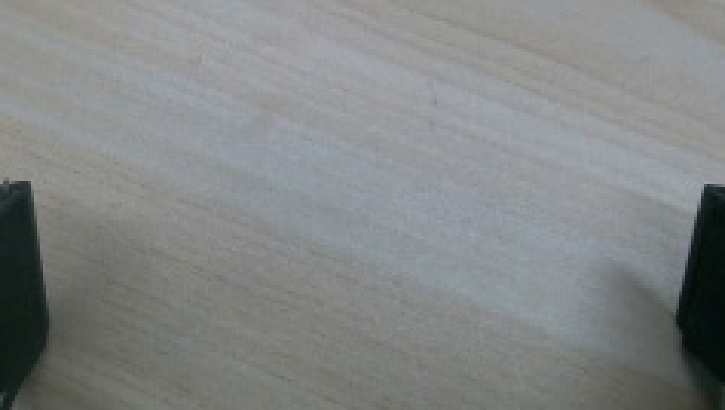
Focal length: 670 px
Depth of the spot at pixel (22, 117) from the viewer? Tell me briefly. I'd say 10.7 centimetres.
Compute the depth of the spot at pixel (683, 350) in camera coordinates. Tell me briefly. That's 10.2 centimetres.
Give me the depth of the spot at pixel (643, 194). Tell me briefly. Approximately 11.2 centimetres.
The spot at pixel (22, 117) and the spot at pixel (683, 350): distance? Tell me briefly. It's about 11.0 centimetres.
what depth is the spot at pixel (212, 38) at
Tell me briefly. Roughly 11.7 centimetres from the viewpoint.
